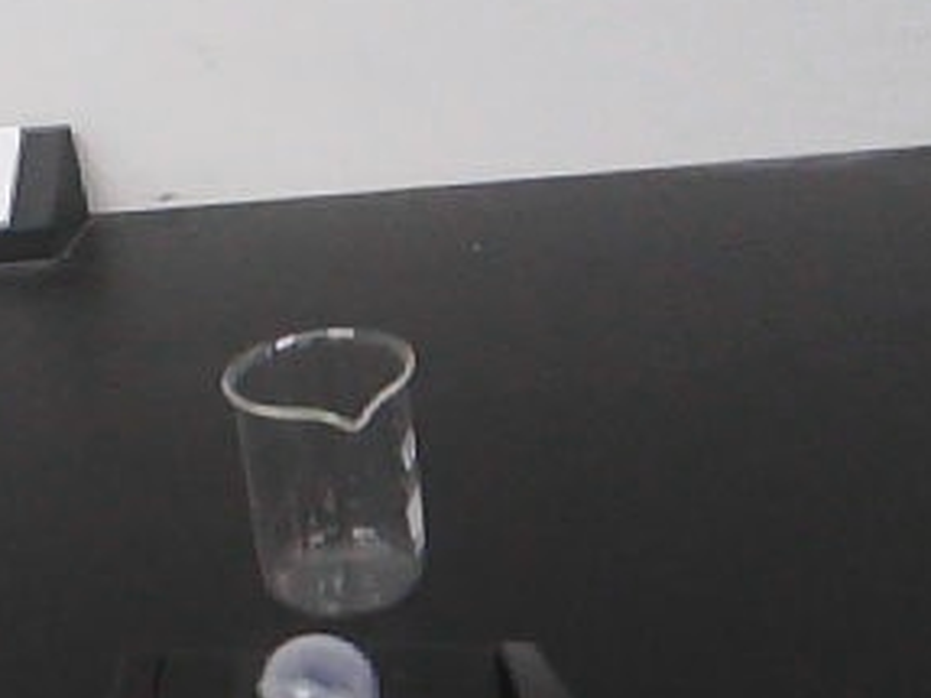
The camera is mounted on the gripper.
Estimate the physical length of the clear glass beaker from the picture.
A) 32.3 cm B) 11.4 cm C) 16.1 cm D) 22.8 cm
B

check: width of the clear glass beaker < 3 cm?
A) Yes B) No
B

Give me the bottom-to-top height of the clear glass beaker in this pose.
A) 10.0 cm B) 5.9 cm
A

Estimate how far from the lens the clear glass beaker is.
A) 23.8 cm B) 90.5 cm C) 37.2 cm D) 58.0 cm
D

